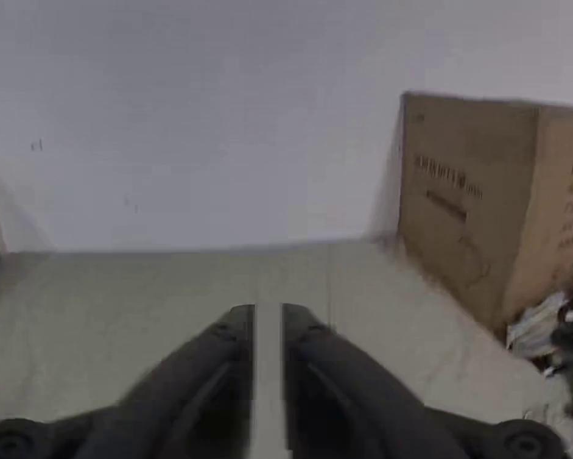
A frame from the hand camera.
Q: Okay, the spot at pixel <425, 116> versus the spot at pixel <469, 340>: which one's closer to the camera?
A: spot at pixel <469, 340>
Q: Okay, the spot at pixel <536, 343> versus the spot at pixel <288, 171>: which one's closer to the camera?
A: spot at pixel <536, 343>
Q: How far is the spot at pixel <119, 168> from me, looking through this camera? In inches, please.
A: 40.3
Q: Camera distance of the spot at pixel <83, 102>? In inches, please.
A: 36.2
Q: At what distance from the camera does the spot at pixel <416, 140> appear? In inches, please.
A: 40.3
